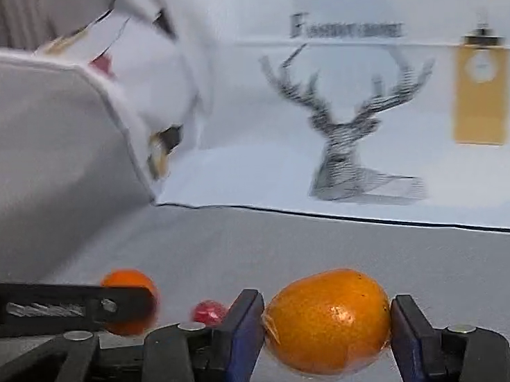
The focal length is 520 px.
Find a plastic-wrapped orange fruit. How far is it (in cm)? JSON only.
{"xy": [327, 323], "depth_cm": 13.4}
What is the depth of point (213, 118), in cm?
62.0
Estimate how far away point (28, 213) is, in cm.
38.7
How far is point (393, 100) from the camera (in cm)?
58.4
